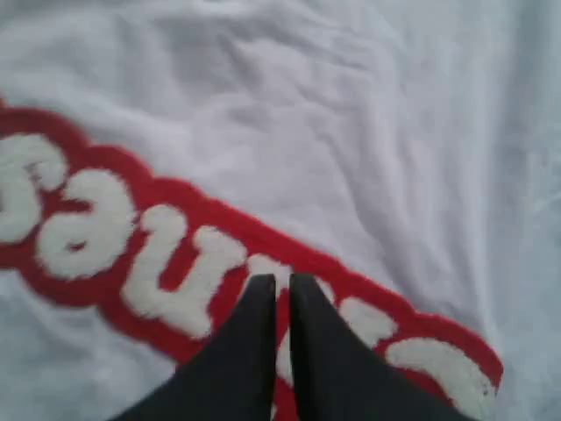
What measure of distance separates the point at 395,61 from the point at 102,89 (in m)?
0.13

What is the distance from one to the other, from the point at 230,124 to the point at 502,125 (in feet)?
0.43

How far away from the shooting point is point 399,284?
203 millimetres

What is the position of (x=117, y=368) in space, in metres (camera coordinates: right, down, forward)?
(-0.069, 0.076, 0.187)

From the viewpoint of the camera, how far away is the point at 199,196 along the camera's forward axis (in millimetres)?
193

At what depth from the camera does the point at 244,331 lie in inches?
3.35

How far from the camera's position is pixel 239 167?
0.642ft

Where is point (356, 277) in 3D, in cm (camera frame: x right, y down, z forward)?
(3.6, 4.0, 20.1)

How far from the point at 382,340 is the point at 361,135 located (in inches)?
3.78

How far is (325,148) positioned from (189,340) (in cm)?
10.5

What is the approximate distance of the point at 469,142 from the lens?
209mm

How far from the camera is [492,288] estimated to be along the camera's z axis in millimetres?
208

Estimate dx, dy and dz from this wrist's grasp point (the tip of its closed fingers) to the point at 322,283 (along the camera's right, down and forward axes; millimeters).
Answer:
(18, 11, 79)

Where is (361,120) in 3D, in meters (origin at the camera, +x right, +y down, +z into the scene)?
(0.039, -0.033, 0.203)

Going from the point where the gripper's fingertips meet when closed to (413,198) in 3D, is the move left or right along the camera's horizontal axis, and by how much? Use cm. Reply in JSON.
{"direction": "right", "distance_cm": 6.2}

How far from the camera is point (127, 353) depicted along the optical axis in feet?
0.61

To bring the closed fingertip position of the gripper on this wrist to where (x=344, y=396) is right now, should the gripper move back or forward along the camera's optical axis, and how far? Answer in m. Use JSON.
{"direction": "back", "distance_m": 0.056}

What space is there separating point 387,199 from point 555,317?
0.332 feet

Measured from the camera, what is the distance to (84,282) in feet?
0.61

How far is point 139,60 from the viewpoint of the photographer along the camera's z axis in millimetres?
190

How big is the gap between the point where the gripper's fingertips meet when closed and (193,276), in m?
0.08
